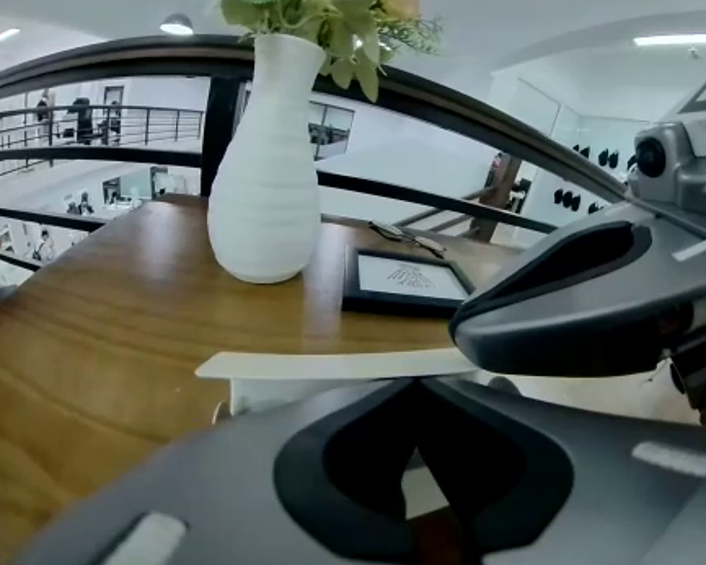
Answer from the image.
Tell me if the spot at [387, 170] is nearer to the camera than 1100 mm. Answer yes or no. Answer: no
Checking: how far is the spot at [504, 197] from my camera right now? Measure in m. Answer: Its depth is about 1.963 m.
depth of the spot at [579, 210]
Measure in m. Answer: Its depth is about 2.435 m.
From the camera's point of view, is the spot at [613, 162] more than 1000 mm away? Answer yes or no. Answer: yes
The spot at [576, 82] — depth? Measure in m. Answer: Around 1.813 m.
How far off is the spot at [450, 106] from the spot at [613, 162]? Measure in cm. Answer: Around 362.6 cm, point to point.
